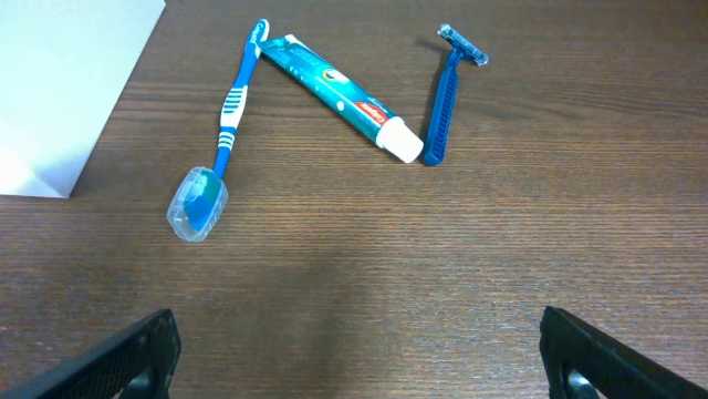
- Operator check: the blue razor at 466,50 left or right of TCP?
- right
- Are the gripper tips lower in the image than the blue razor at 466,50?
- Yes.
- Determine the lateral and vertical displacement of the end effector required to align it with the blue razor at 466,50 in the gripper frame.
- It's 85 millimeters to the right and 61 millimeters up.
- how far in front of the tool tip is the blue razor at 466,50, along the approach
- The blue razor at 466,50 is 219 millimeters ahead.
